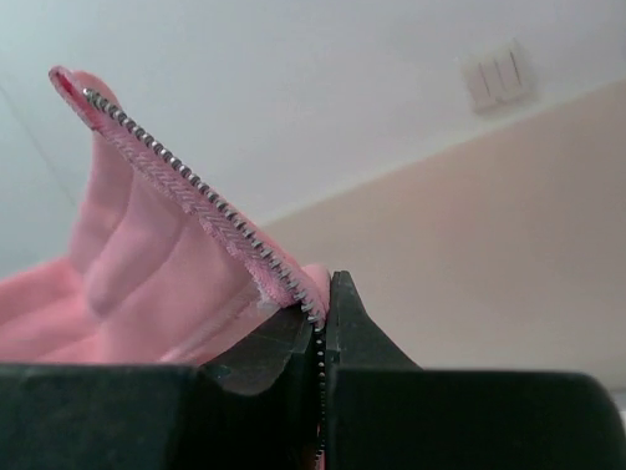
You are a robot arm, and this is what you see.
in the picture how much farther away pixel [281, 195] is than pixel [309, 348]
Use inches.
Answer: 33.8
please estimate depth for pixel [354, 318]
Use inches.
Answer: 4.0
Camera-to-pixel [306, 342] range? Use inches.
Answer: 3.6
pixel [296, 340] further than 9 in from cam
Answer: no
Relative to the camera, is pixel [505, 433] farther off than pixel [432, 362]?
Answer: no
